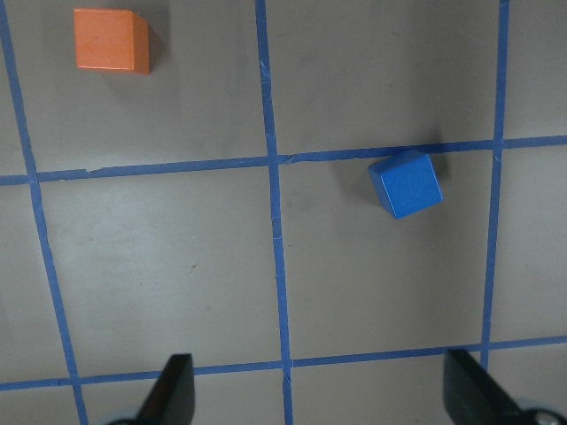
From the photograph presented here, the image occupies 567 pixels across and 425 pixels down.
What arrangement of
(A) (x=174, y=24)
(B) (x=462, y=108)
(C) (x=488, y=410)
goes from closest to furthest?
(C) (x=488, y=410) → (A) (x=174, y=24) → (B) (x=462, y=108)

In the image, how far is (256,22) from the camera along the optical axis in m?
0.393

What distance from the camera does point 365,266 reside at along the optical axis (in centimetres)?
45.7

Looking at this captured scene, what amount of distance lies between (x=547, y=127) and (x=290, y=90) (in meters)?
0.273

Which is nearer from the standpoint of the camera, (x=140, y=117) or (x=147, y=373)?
(x=140, y=117)

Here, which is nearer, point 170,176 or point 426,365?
point 170,176

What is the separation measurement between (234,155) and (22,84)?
8.46 inches

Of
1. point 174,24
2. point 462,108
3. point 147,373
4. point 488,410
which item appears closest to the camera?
point 488,410

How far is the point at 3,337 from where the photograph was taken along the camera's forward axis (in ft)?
1.497

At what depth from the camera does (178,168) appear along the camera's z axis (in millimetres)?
422

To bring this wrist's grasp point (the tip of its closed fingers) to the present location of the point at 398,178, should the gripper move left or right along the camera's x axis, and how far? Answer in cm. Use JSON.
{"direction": "right", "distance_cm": 9.2}

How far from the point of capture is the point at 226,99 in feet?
1.340

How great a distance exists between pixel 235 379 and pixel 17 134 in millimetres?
353

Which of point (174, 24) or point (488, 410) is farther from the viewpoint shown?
point (174, 24)

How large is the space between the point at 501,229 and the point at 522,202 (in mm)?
36

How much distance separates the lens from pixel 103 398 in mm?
480

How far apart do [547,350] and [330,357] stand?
26.5cm

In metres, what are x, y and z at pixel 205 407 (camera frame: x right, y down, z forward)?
(-0.100, 0.237, 0.489)

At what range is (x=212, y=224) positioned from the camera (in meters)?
0.438

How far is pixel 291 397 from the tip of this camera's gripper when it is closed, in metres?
0.372

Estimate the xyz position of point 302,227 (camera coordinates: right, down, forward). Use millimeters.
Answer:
(15, 19, 443)

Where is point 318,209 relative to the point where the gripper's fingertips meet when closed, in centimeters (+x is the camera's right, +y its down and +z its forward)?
(2.1, -6.0, 27.9)

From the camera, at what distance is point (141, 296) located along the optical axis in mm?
453

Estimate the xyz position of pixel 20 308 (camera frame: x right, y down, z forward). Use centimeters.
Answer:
(-29.6, 10.9, 44.9)

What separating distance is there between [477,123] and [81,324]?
18.96 inches

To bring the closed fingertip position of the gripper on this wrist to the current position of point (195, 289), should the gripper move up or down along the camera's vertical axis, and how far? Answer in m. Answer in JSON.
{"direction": "down", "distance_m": 0.029}

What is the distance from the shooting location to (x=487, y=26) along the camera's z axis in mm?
404
